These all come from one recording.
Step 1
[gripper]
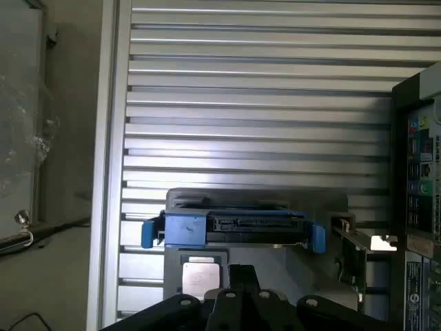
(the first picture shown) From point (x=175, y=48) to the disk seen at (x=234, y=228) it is twenty-six centimetres.
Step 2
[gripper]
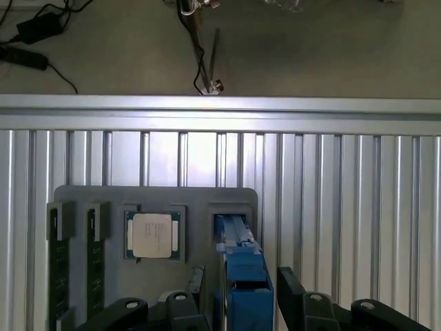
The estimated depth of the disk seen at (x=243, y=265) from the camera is twelve centimetres.
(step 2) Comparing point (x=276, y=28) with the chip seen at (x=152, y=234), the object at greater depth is point (x=276, y=28).
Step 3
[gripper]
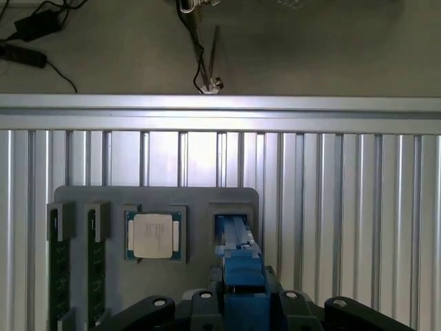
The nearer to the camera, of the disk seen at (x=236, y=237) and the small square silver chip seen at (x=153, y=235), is the disk.
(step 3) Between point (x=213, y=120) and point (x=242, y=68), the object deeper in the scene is point (x=242, y=68).
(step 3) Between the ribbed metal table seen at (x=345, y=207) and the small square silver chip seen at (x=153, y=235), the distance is nineteen centimetres.
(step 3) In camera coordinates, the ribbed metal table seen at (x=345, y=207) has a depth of twenty-seven centimetres.
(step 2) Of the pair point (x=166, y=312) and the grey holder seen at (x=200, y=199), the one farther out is the grey holder seen at (x=200, y=199).
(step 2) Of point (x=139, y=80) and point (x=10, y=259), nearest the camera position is point (x=10, y=259).
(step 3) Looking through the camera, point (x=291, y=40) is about one hundred thirteen centimetres away.
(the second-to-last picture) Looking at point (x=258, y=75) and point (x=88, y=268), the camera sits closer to point (x=88, y=268).
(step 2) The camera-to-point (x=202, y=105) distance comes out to twenty-eight centimetres.
